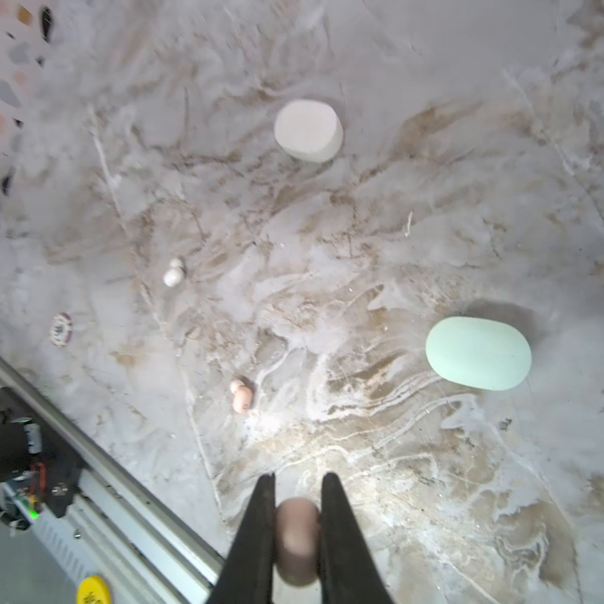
Which is more close to camera, the closed mint case seen at <476, 353> or the white earbud seen at <173, 272>?
=> The closed mint case.
Does the white case seen at <307, 131> fit in 30 mm of space side to side? Answer yes or no.
=> No.
Which lies at a shorter distance from the camera: the pink earbud seen at <297, 539> or the white case seen at <307, 131>?
=> The pink earbud.
